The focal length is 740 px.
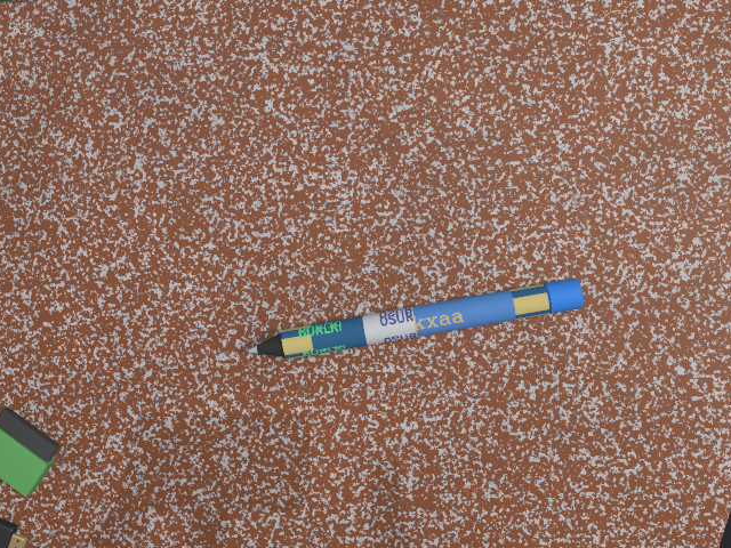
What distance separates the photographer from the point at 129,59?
0.343 meters

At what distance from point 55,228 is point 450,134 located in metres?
0.189

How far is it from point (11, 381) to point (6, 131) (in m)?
0.118

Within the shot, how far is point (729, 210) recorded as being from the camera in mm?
329

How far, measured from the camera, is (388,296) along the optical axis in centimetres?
33.6

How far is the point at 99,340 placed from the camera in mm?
343

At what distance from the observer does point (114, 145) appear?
343 millimetres

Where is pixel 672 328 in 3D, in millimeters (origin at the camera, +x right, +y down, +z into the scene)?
(133, 24, 330)

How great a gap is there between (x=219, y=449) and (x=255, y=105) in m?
0.159

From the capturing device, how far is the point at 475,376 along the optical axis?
13.17 inches

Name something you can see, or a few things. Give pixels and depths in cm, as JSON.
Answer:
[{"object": "plug", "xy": [15, 451], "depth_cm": 33.7}, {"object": "marker", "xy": [425, 320], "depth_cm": 32.2}]

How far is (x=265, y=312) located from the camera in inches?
13.35

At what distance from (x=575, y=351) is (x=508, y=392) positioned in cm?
3.4

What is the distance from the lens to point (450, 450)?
33.5cm

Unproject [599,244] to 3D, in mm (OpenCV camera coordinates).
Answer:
(102, -13, 332)
